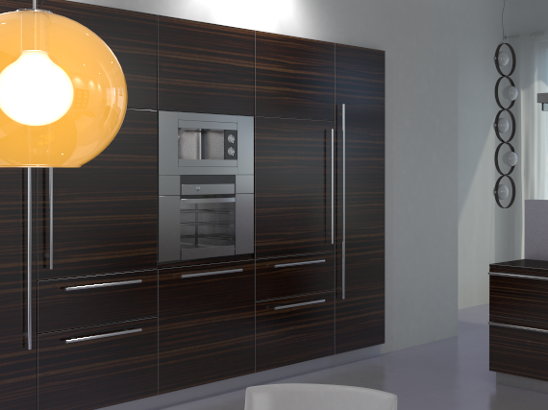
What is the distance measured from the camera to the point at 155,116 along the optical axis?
542 cm

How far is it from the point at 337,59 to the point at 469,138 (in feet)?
10.7

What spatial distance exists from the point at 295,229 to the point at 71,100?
470cm

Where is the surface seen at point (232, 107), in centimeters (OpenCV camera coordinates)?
(-28, -67, 583)

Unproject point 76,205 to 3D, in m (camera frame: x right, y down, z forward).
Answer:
(-1.14, 0.00, 5.08)

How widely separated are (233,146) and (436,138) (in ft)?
7.79

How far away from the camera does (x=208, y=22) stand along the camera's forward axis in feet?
18.9

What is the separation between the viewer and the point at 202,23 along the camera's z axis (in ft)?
18.5

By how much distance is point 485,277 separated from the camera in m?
9.54

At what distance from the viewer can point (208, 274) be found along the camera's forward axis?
5.68 m

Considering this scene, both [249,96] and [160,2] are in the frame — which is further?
[249,96]

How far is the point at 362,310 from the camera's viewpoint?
678cm

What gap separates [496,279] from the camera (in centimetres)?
592

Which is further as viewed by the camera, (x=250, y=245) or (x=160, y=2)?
(x=250, y=245)

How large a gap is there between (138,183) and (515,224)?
18.5ft

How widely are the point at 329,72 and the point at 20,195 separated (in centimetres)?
259

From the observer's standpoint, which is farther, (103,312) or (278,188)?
(278,188)

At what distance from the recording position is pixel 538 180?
9.45m

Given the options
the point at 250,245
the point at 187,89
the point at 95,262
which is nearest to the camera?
the point at 95,262

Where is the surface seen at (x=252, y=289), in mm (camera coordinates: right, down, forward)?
(-147, 588, 6000)

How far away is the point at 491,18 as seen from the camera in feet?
31.2

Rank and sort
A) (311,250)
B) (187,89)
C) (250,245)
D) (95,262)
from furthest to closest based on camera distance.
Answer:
(311,250)
(250,245)
(187,89)
(95,262)

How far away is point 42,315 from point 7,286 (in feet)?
0.90
